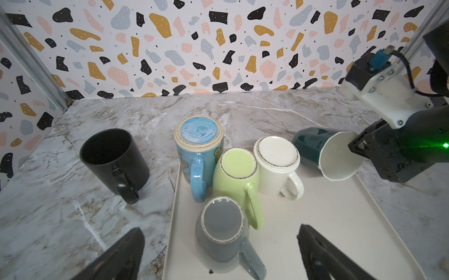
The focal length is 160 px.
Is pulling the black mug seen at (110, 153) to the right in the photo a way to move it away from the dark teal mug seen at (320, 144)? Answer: No
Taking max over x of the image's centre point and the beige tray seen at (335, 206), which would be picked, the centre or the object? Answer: The object
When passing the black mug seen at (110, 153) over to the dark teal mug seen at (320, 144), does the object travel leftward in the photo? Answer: No
